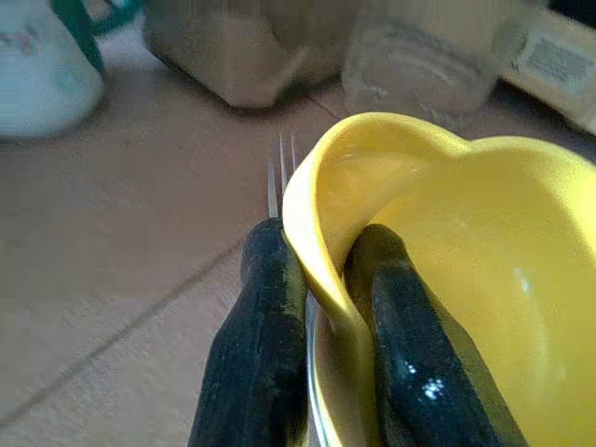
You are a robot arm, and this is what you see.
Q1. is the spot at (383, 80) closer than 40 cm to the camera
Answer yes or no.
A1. yes

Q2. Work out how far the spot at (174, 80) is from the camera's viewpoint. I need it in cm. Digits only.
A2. 23.6

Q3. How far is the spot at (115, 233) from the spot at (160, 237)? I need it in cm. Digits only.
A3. 2.1

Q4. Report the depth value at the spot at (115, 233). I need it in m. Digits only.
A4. 0.171

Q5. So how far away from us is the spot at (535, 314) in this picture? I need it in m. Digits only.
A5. 0.127

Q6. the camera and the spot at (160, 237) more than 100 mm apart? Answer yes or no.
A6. yes

